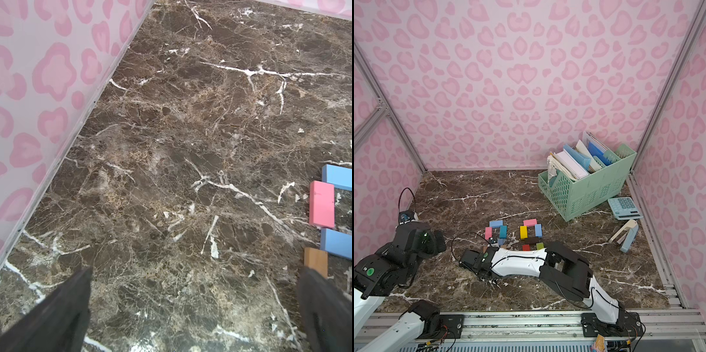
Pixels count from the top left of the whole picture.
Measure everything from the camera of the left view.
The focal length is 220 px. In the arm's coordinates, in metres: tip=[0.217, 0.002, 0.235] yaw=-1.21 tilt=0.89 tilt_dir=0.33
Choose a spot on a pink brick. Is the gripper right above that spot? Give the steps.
Pink brick: at (322, 203)
Spot straight below the gripper: (189, 267)
Offset right in the image: about 0.190 m
Offset up in the image: about 0.077 m
Image right, in the arm's axes = (cos(yaw), sin(yaw)) = (cos(-1.21), sin(-1.21)) = (0.353, -0.936)
Image up, in the arm's axes = (-sin(yaw), cos(yaw)) = (0.936, 0.353)
Move = offset right * image right + offset up * image up = 0.190 * (0.353, -0.936) + 0.077 * (0.936, 0.353) = (0.139, -0.151) m
Goal = tip + move = (0.217, 0.002) + (0.139, -0.151) = (0.356, -0.149) m
Distance to move = sqrt(0.139^2 + (-0.151)^2) = 0.205 m
Lined up (within 0.02 m)? 0.205 >= 0.02, so no
